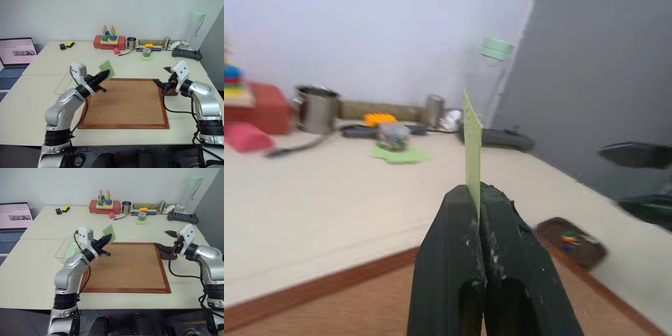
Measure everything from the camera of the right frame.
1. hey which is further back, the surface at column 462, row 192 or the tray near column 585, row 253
The tray near column 585, row 253
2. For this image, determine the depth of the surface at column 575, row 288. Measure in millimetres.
About 301 millimetres
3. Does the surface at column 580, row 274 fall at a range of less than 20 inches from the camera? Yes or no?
Yes
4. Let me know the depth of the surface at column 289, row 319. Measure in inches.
About 7.7 inches
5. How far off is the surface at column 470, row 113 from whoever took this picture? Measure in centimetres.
About 8.9 centimetres
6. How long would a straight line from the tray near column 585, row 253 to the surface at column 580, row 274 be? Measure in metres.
About 0.054 metres
